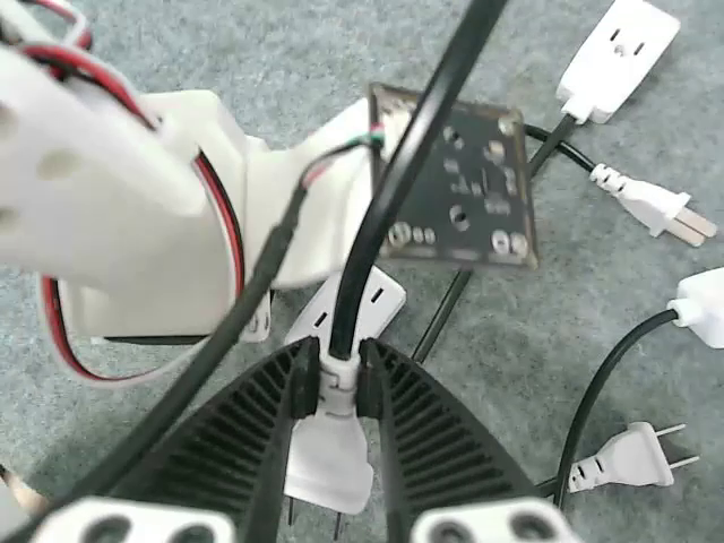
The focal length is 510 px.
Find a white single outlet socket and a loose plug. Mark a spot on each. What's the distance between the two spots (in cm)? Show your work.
White single outlet socket: at (615, 44), depth ≈ 22.1 cm
Loose plug: at (647, 207), depth ≈ 21.3 cm
Difference across the image ≈ 7.2 cm
Depth difference = 22.1 - 21.3 = 0.8 cm
Distance = √(difference across the image² + depth difference²) = √(7.2² + 0.8²) = 7.2 cm
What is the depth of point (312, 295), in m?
0.227
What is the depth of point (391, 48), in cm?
25.3
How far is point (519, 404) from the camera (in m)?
0.213
